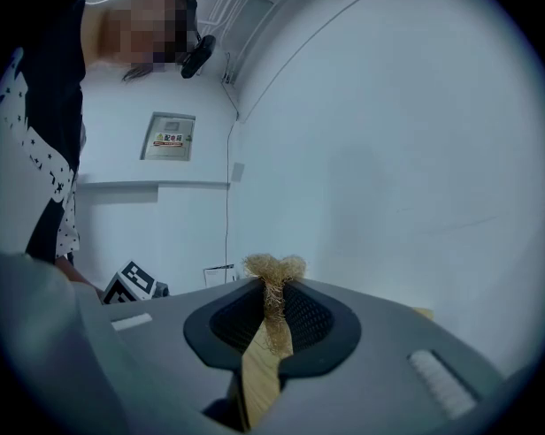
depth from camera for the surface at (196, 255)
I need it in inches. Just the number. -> 42
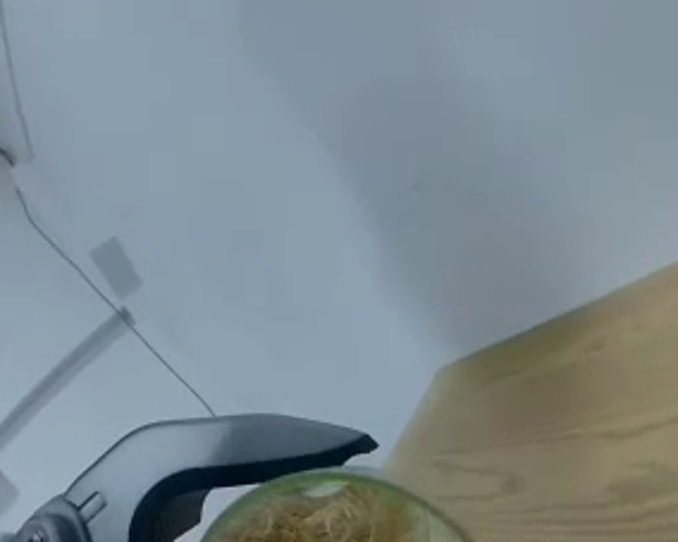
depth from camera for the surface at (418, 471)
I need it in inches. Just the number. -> 16
